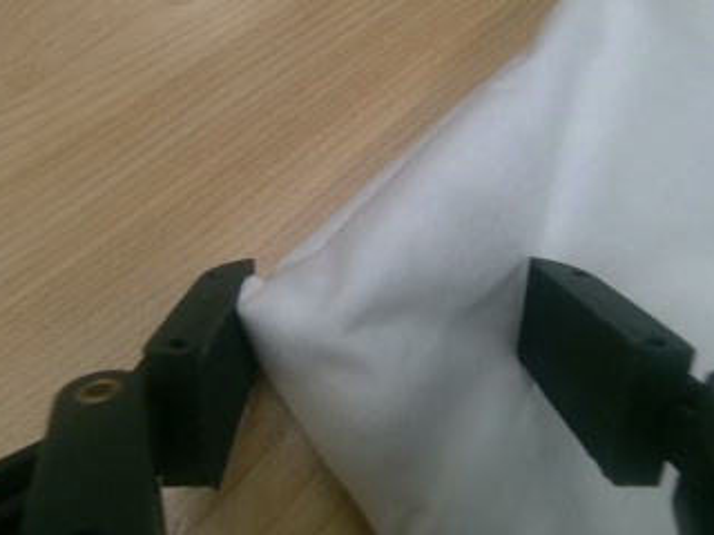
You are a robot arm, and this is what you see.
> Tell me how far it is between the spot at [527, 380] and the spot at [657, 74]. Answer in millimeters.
approx 93 millimeters
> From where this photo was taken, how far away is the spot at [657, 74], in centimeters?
Around 12.8 centimeters.
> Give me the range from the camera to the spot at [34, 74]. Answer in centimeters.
About 12.7 centimeters.
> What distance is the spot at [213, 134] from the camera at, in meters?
The depth is 0.124 meters.
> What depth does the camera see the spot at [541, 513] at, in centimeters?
It's roughly 8.5 centimeters from the lens.
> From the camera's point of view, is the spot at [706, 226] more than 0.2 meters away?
No
